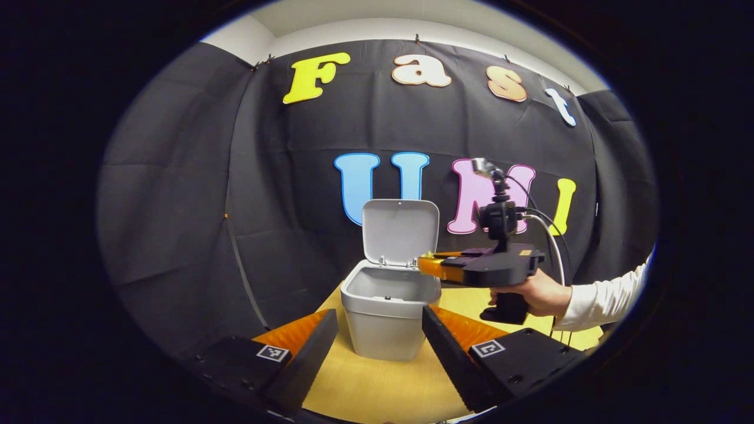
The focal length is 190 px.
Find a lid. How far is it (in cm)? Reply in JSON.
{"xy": [399, 221], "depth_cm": 46.7}
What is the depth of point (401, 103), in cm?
57.0
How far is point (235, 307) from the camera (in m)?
0.538
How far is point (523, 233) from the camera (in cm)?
62.3
